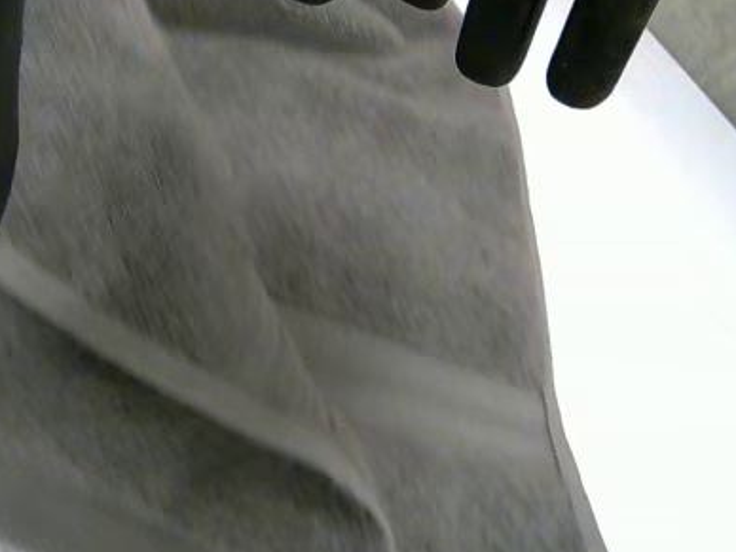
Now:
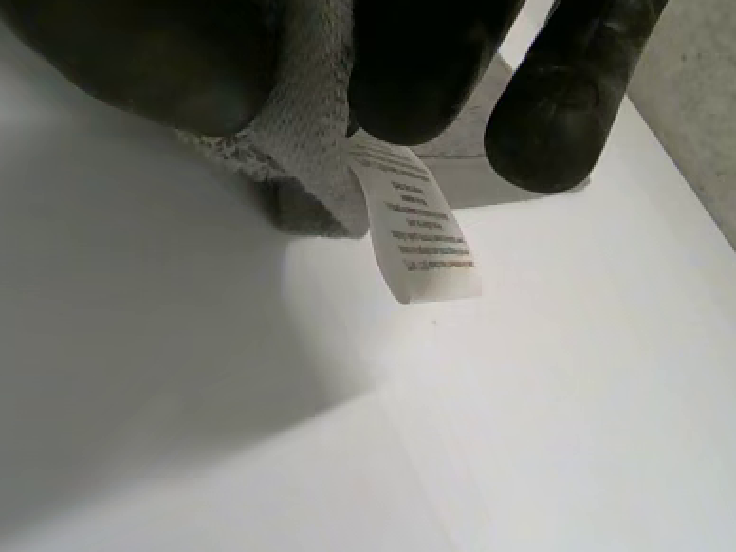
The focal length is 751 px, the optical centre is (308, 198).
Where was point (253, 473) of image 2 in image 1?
out of view
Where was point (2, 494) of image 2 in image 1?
out of view
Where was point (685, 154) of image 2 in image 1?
out of view
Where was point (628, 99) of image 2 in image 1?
out of view
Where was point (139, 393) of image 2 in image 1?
out of view
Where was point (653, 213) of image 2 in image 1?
out of view
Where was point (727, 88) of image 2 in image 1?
out of view
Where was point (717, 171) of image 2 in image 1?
out of view
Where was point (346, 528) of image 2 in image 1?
out of view
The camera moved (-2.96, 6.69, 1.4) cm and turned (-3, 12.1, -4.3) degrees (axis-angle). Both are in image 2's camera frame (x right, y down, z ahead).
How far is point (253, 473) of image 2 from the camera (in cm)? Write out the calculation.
Same point in image 1: out of view, so can't triangulate
Depth by eye ≈ 15.6 cm
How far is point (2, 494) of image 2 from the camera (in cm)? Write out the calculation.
Same point in image 1: out of view, so can't triangulate
Depth by eye ≈ 12.0 cm
